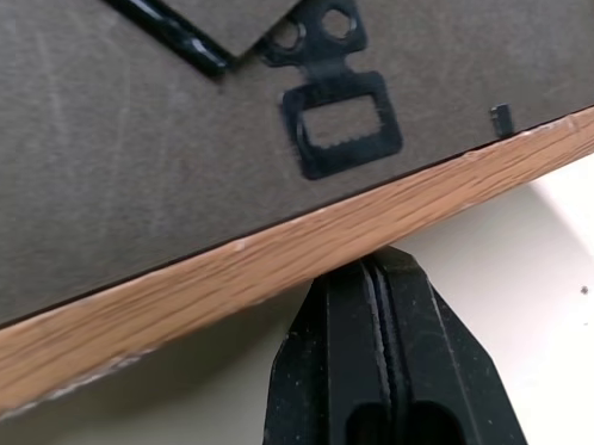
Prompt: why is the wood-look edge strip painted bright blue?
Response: It's not blue, it's a light brown wood tone.

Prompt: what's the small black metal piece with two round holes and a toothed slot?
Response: It's a sawtooth hanger, the kind used to hang a picture frame.

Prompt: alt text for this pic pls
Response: Close-up of a black gripper at the wood-toned edge of a picture frame lying face down on a pale surface.

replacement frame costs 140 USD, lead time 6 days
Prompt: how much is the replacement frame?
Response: 140 USD

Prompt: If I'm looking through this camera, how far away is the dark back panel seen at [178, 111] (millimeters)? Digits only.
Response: 69

